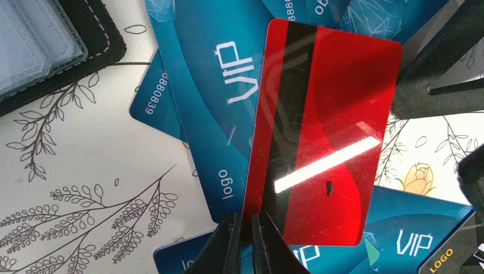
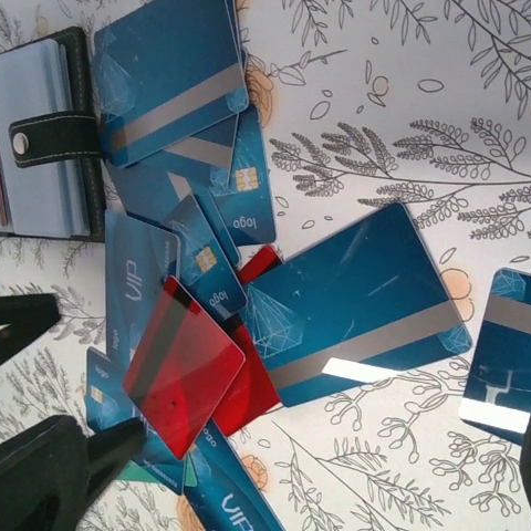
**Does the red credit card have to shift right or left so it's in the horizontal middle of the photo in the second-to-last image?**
Left

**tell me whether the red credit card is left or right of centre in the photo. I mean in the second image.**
Left

